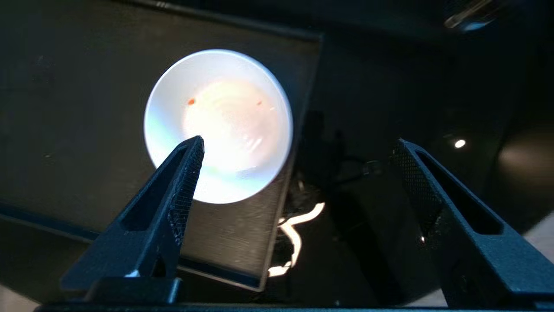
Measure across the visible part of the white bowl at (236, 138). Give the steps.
Physical size ~ 13.0 cm
Endpoints: (161, 76), (277, 172)
Size in pixels = sqrt((277 - 161)**2 + (172 - 76)**2) = 151 px
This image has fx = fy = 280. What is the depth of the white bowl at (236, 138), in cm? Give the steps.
Distance = focal length * physical size / size in pixels = 280 * 13.0 / 151 = 24.1 cm
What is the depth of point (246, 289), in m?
0.28
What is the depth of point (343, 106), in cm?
25.9
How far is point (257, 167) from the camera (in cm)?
26.6
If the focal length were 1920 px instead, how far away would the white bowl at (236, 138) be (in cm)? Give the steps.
Distance = focal length * physical size / size in pixels = 1920 * 13.0 / 151 = 165.3 cm
